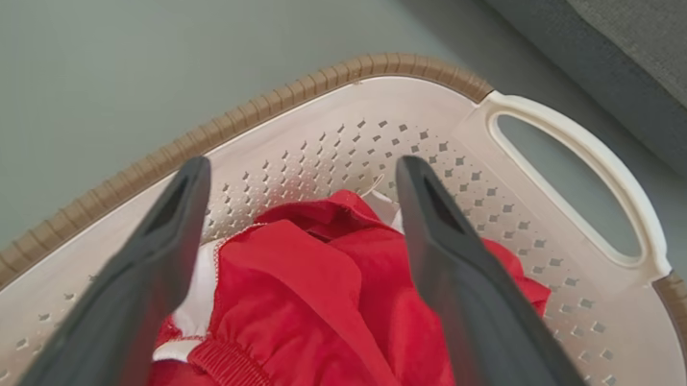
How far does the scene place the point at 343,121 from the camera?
0.27m

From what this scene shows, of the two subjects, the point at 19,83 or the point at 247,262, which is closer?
the point at 247,262

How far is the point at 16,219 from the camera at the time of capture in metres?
0.30

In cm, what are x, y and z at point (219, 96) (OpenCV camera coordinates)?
(-10.0, -7.8, 36.6)

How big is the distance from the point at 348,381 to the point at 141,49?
0.992ft

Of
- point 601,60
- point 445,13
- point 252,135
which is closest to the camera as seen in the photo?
point 252,135

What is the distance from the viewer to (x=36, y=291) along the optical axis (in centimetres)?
18.4

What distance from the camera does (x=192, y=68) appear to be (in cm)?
37.0

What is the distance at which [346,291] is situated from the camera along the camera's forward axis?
0.746ft

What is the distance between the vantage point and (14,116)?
1.053 feet

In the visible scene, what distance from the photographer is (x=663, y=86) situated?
33.2cm

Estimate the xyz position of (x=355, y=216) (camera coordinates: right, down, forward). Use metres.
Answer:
(0.007, 0.014, 0.275)

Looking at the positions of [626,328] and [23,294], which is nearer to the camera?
[23,294]

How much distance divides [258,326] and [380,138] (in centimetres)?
13.3

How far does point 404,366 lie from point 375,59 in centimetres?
15.2

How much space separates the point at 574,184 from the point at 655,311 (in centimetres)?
19.6

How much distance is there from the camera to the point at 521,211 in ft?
0.88

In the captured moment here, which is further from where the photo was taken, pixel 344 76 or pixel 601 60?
pixel 601 60

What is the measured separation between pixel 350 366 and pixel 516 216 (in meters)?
0.13

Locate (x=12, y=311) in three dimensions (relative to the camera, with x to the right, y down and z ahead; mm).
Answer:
(-133, 49, 178)

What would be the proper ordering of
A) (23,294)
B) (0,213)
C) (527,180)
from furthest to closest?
(0,213)
(527,180)
(23,294)

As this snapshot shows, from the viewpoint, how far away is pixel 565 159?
0.42m

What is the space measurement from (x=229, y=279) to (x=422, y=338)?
0.10 m
